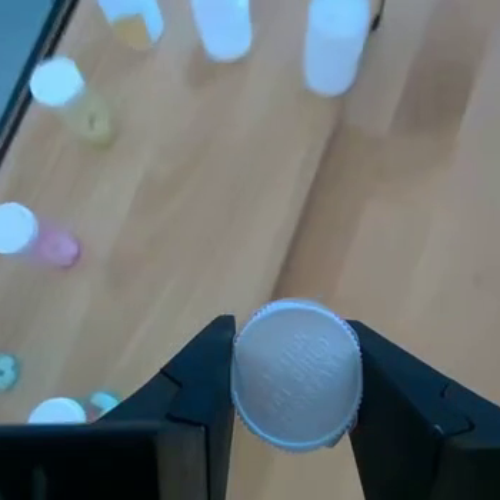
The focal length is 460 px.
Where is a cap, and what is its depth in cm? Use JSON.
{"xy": [237, 386], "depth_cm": 7.5}
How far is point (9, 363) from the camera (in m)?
0.275
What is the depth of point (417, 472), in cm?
6.3
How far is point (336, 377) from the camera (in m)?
0.087
